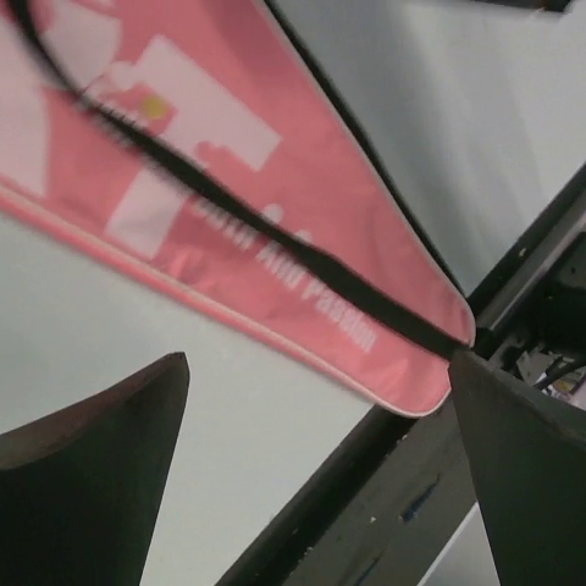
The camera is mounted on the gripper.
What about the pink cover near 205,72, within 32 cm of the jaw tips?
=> Yes.
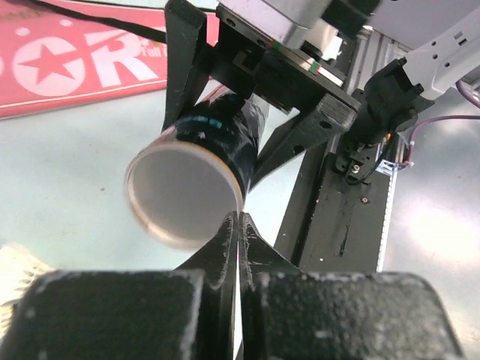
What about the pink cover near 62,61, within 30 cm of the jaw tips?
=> No.
